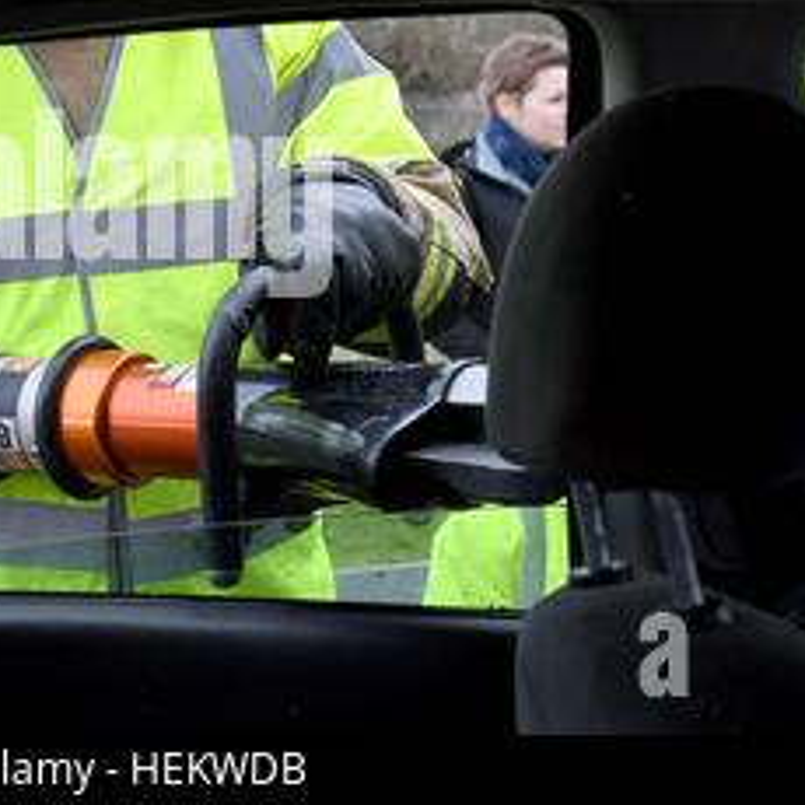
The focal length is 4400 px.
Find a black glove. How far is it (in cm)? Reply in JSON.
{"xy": [355, 260], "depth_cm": 332.7}
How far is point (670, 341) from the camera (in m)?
2.772
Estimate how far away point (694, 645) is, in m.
2.953
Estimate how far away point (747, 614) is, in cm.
298.3
